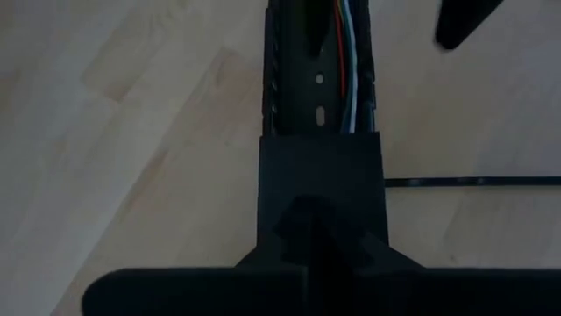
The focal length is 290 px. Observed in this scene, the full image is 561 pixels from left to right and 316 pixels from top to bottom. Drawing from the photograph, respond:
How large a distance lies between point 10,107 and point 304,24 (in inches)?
8.35

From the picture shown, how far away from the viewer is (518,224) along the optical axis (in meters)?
0.139

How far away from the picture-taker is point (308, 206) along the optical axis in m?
0.093

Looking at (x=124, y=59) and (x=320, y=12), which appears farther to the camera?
(x=124, y=59)

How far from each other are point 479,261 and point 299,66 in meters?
0.127

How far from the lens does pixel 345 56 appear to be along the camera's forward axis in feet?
0.397

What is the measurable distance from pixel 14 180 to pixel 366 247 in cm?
22.4

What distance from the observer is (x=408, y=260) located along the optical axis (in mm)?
63

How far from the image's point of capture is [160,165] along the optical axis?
0.561 feet

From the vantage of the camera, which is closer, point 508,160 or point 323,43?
point 323,43

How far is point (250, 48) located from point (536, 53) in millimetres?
165

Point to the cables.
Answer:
(351, 54)

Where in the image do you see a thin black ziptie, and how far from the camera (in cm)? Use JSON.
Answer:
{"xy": [474, 183], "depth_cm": 14.7}

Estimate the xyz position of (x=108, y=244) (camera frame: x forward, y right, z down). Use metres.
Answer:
(0.163, -0.100, 0.049)

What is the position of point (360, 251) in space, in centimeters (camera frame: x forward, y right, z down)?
(6.5, 1.8, 2.1)

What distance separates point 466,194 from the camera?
0.146 meters

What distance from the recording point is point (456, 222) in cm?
14.3

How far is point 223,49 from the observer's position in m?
0.185

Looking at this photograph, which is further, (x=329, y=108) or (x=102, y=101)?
(x=102, y=101)
